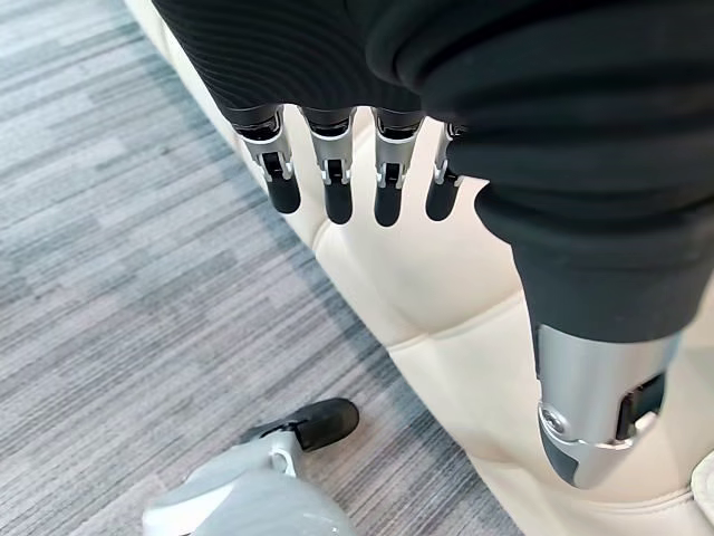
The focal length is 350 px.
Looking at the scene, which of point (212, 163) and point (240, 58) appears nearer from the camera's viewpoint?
point (240, 58)

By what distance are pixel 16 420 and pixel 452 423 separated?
0.608 m

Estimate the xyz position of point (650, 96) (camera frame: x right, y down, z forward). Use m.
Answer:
(0.032, -0.021, 0.039)

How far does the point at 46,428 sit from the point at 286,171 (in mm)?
583

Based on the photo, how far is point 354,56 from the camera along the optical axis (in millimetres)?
67

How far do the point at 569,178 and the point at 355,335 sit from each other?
1.888 ft

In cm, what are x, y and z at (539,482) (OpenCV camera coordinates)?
(18.4, 20.7, 37.0)

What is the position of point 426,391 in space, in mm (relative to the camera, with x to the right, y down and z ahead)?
(84, 143, 478)

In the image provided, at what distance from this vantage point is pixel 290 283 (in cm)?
60.9

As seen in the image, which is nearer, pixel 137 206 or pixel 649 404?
pixel 649 404

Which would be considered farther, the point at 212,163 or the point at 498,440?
the point at 212,163

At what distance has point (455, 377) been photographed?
37.8 cm

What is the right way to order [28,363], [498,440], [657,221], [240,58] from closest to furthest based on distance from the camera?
[657,221], [240,58], [498,440], [28,363]

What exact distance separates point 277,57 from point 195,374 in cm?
54.8

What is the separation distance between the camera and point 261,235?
615 mm

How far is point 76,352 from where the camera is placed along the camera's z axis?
517 mm

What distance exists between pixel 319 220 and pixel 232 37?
1.281ft

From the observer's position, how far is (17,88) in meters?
0.634

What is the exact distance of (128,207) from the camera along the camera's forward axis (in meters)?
0.590

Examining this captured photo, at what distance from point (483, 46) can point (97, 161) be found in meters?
0.765

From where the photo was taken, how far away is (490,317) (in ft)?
0.983

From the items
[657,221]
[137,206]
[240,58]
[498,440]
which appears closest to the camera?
[657,221]

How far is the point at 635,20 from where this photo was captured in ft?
0.116
